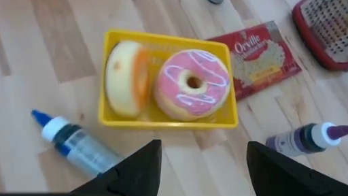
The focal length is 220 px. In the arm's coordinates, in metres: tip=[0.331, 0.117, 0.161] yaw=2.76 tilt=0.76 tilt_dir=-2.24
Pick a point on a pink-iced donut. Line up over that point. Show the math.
Pink-iced donut: at (192, 84)
Where the gripper would land: (156, 175)
Offset right in the picture ≈ 0.031 m
Offset up in the picture ≈ 0.101 m
Picture right, in the arm's axes = (cos(yaw), sin(yaw)) = (cos(2.76), sin(2.76)) = (-0.928, 0.372)
Picture up, in the arm's axes = (-sin(yaw), cos(yaw)) = (-0.372, -0.928)
Move = offset right × picture right + offset up × picture up = 0.031 × (-0.928, 0.372) + 0.101 × (-0.372, -0.928) = (-0.066, -0.082) m
New position = tip + move = (0.331, 0.117) + (-0.066, -0.082) = (0.265, 0.035) m
Length of the move = √((-0.066)² + (-0.082)²) = 0.105 m
Lined up to begin with (within 0.02 m)? 0.105 ≥ 0.02, so no
